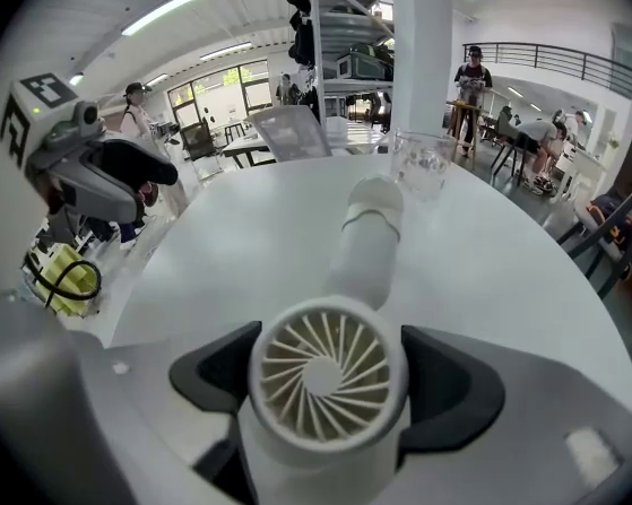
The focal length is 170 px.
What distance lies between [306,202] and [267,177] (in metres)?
0.140

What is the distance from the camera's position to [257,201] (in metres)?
0.255

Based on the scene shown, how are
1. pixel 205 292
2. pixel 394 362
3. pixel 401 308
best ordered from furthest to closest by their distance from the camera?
pixel 205 292, pixel 401 308, pixel 394 362

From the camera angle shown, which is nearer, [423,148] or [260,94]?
[423,148]

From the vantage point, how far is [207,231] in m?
0.217

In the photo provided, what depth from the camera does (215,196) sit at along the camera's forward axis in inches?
11.50

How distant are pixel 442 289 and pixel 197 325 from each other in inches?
8.38

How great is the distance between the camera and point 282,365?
81 millimetres

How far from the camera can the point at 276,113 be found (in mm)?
572

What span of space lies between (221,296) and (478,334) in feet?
0.718

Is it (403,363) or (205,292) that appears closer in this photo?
(403,363)

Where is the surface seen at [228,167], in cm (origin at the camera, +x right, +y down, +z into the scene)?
(-166.6, -156.5, 283.5)

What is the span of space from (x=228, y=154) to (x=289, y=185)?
1.334 m

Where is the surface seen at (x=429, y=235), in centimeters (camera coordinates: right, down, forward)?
(12.8, -1.8, 16.8)

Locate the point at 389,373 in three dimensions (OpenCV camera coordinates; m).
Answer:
(0.035, 0.061, 0.071)

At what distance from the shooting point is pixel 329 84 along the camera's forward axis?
2.357 ft

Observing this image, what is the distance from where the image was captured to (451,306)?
0.367 feet

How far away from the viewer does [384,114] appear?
71.20 inches

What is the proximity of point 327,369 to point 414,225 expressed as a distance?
178 millimetres

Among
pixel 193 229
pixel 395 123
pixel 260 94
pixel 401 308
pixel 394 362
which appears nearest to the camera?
pixel 394 362

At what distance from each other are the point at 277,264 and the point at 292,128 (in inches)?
28.70

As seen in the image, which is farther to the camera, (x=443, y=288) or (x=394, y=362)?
(x=443, y=288)

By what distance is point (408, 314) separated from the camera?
0.116 m
